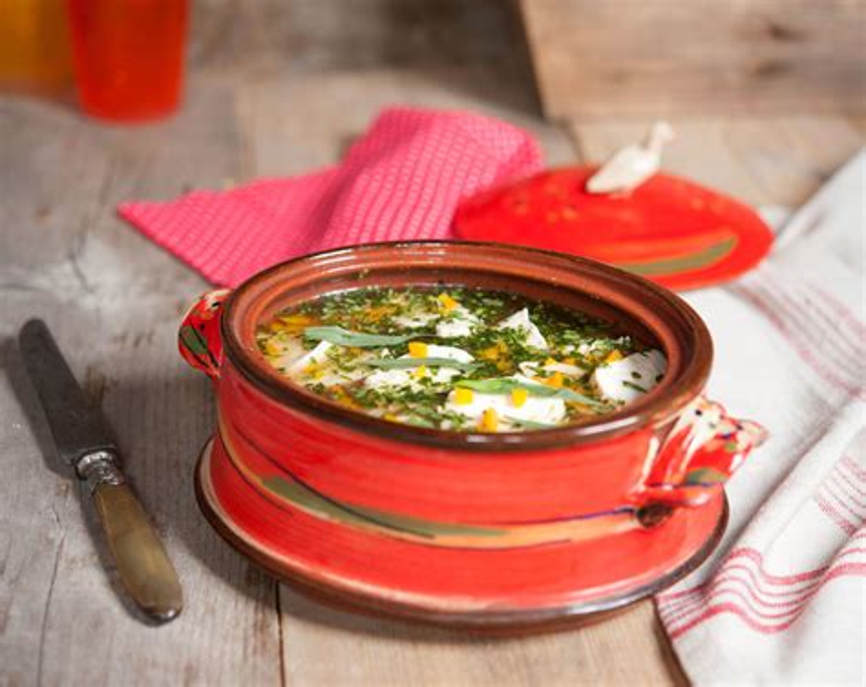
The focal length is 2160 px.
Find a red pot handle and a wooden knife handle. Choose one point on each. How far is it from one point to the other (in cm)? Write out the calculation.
Red pot handle: pixel (697, 457), depth ~ 91.1 cm
Wooden knife handle: pixel (137, 552), depth ~ 95.0 cm
Difference in the image plane ~ 24.5 cm
Depth difference = 95.0 - 91.1 = 3.9 cm
Straight-line distance = sqrt(difference in the image plane**2 + depth difference**2) = sqrt(24.5**2 + 3.9**2) = 24.8 cm
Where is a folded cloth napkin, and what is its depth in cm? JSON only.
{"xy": [342, 196], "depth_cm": 132.6}
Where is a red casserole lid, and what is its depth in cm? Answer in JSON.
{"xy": [623, 225], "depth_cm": 128.9}
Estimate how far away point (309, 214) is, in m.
1.39
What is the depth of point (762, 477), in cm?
107.6
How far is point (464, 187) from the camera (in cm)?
134.7
